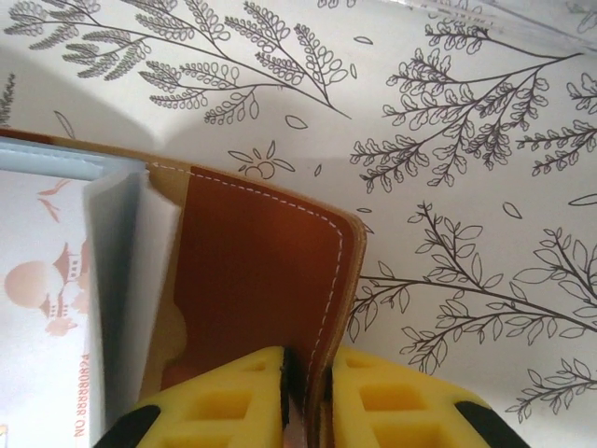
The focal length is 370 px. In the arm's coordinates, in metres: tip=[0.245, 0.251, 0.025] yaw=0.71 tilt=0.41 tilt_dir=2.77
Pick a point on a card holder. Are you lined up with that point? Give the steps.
Card holder: at (252, 271)
Spot straight below the gripper: (305, 362)
Error right in the picture: about -0.015 m
Error up in the picture: about 0.023 m
Picture right, in the arm's axes = (cos(yaw), sin(yaw)) = (cos(0.71), sin(0.71)) = (0.758, 0.652)
Picture up, in the arm's axes = (-sin(yaw), cos(yaw)) = (-0.652, 0.758)
Move = error right * picture right + error up * picture up = -0.015 * (0.758, 0.652) + 0.023 * (-0.652, 0.758) = (-0.026, 0.008) m
New position = tip + move = (0.245, 0.251) + (-0.026, 0.008) = (0.219, 0.259) m
Distance to move = sqrt((-0.026)^2 + 0.008^2) = 0.027 m
Lined up (within 0.02 m)? 0.027 >= 0.02, so no
